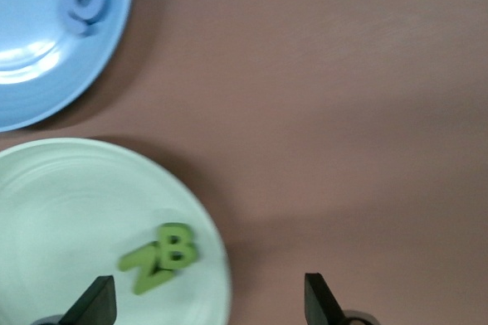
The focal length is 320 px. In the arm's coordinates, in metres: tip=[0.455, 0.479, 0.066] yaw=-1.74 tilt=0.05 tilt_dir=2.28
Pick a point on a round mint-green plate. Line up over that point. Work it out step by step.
Round mint-green plate: at (58, 208)
Going straight down, the gripper lands at: (216, 246)
Gap right in the image ≈ -0.112 m
Gap up in the image ≈ 0.019 m
Image right, in the arm's axes = (cos(yaw), sin(yaw)) = (cos(-1.74), sin(-1.74)) = (-0.168, -0.986)
Image up, in the arm's axes = (-sin(yaw), cos(yaw)) = (0.986, -0.168)
Move = gap right · image right + gap up · image up = -0.112 · (-0.168, -0.986) + 0.019 · (0.986, -0.168) = (0.038, 0.107) m
Target = tip + move = (0.455, 0.479) + (0.038, 0.107) = (0.493, 0.586) m
Length of the move = √(0.038² + 0.107²) = 0.114 m
Already lined up (within 0.02 m)? 0.114 ≥ 0.02, so no
